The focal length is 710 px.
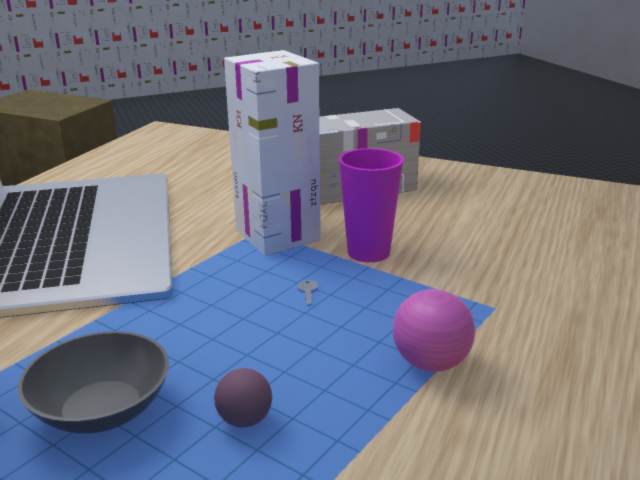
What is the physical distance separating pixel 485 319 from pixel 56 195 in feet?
1.831

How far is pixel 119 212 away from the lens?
848 millimetres

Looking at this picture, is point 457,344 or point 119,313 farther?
point 119,313

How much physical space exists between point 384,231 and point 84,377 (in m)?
0.331

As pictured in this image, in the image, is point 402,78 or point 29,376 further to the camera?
point 402,78

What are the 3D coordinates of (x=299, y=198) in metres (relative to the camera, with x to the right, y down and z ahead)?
(-0.022, -0.045, 0.763)

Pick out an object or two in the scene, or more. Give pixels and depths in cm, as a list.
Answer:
- laptop (84, 244): 77.0 cm
- box (274, 148): 72.3 cm

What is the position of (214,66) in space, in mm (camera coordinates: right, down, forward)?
(-572, -941, 3833)

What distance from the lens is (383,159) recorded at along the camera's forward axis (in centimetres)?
75.3

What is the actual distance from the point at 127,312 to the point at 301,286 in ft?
0.554

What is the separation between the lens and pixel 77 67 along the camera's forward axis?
139.90 inches

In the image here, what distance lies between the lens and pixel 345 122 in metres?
0.889

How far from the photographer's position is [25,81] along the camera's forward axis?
3.483 m

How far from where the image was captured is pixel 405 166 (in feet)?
2.988

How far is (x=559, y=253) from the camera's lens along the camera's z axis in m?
0.769

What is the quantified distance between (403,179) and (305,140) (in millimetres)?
219

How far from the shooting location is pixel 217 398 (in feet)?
1.672

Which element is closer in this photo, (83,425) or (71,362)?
(83,425)
